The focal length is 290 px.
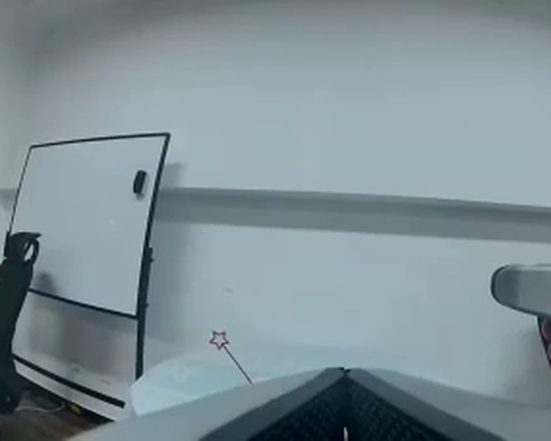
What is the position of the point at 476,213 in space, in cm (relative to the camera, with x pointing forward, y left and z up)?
(128.2, -103.6, 4.1)

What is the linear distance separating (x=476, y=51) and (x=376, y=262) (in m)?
1.408

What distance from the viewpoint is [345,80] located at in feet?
4.896

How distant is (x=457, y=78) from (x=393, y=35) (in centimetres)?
47.2

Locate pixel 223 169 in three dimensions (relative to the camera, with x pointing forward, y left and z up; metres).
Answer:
(1.560, 0.279, 0.269)

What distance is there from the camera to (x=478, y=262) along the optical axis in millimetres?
1234

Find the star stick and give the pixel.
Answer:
[221,343]

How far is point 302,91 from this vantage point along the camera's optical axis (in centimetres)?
154.4

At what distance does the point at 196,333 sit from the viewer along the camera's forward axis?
1.587 meters

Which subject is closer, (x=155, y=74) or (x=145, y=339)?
(x=145, y=339)

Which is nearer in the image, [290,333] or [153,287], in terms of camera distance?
[290,333]

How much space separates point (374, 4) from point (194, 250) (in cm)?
190.2

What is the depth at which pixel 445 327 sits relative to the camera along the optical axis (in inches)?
48.09

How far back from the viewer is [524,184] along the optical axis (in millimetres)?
1109

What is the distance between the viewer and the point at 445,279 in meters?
1.269

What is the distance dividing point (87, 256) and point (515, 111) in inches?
96.33

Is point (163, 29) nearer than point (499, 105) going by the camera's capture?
No

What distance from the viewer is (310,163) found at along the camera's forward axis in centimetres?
143.4
